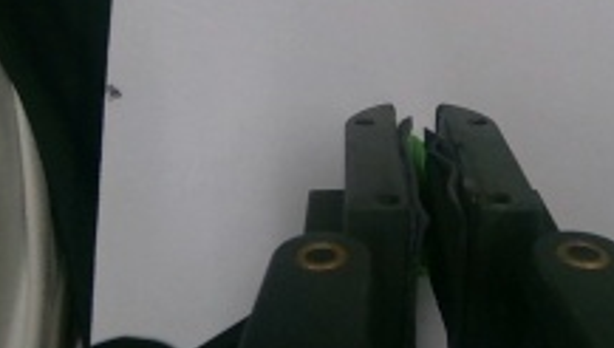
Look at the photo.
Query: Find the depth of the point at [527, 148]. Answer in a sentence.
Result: From the viewpoint of this photo, the point at [527, 148] is 4.6in away.
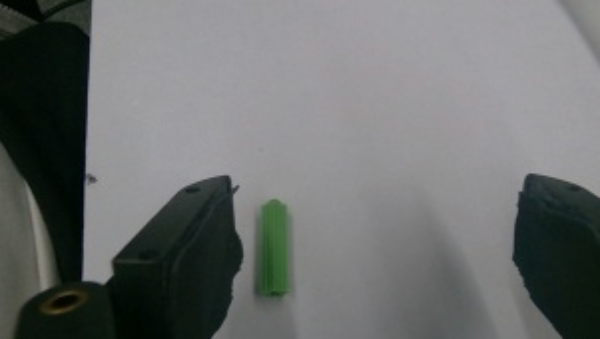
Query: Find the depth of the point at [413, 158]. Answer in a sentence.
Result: From the viewpoint of this photo, the point at [413, 158] is 5.2in away.
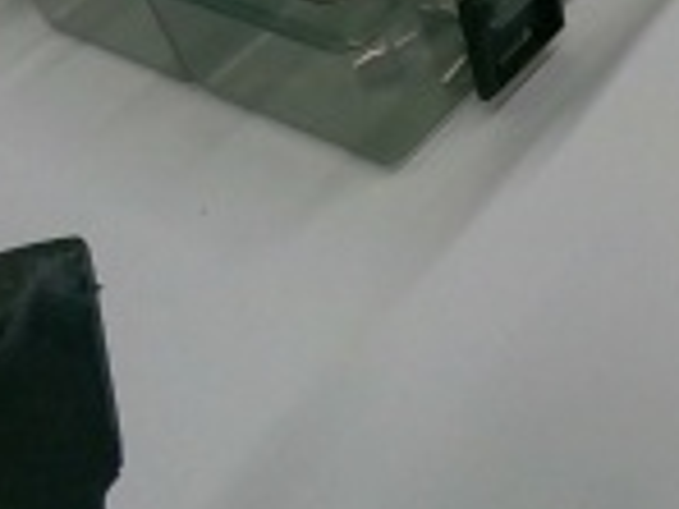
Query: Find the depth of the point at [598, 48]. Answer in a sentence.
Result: From the viewpoint of this photo, the point at [598, 48] is 8.6in away.
